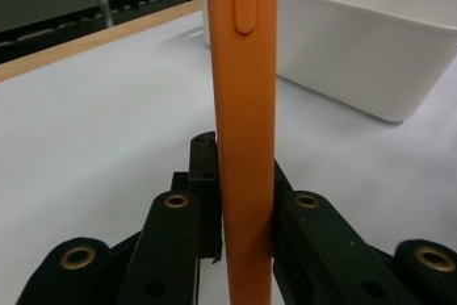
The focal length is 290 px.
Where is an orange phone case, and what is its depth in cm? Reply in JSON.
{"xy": [242, 8], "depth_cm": 5.6}
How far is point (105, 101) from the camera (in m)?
0.31
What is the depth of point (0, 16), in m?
1.40
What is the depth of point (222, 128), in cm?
6.8
